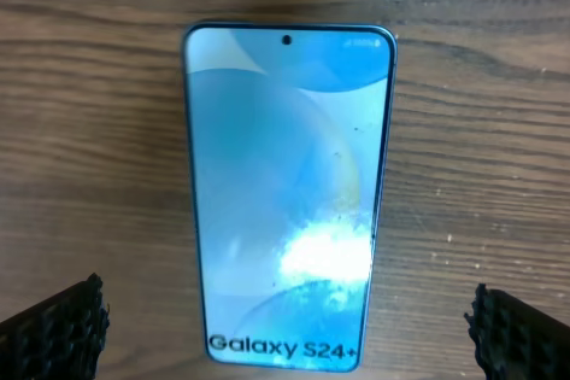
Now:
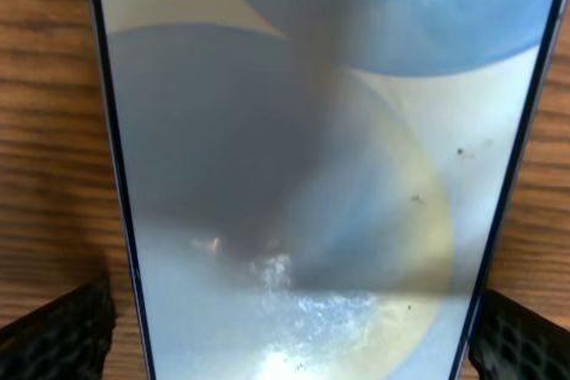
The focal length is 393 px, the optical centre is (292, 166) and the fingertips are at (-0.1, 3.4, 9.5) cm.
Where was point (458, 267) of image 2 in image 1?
[364, 192]
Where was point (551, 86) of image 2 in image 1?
[407, 97]
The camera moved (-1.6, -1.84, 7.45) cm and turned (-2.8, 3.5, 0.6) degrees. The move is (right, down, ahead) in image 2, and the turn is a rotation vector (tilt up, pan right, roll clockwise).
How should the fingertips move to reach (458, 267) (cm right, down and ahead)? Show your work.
Match in image 1: (364, 192)
Lens distortion: small
Without the rotation = (364, 192) rotated by (2.8, -3.5, -0.6) degrees = (339, 172)
Disparity in x = 339 - 458 = -119 px
Pixels from centre = 339 - 292 = 47 px
Depth = (focal length * move right - pixels from centre * move ahead) / disparity = (393 * (-1.6) - 47 * 7.45) / (-119) = (-628.8 - 350.15) / (-119) = -978.95 / (-119) = 8.2 cm
Right of the camera = (x - centre x) * depth / focal length = (458 - 292) * 8.2 / 393 = 3.5 cm
Down from the camera = (y - centre y) * depth / focal length = (267 - 166) * 8.2 / 393 = 2.1 cm
Offset = (right, down, depth) - fingertips = (3.5, 2.1, 8.2) - (-0.1, 3.4, 9.5) = (3.6, -1.3, -1.3) cm
If I closed now, would that point be between the fingertips? maybe
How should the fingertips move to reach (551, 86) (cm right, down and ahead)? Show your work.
Match in image 1: (407, 97)
Lens distortion: small
Without the rotation = (407, 97) rotated by (2.8, -3.5, -0.6) degrees = (382, 77)
Disparity in x = 382 - 551 = -169 px
Pixels from centre = 382 - 292 = 90 px
Depth = (focal length * move right - pixels from centre * move ahead) / disparity = (393 * (-1.6) - 90 * 7.45) / (-169) = (-628.8 - 670.5) / (-169) = -1299.3 / (-169) = 7.7 cm
Right of the camera = (x - centre x) * depth / focal length = (551 - 292) * 7.7 / 393 = 5.1 cm
Down from the camera = (y - centre y) * depth / focal length = (86 - 166) * 7.7 / 393 = -1.6 cm
Offset = (right, down, depth) - fingertips = (5.1, -1.6, 7.7) - (-0.1, 3.4, 9.5) = (5.2, -5.0, -1.8) cm
If I closed now, would that point be between the fingertips? no
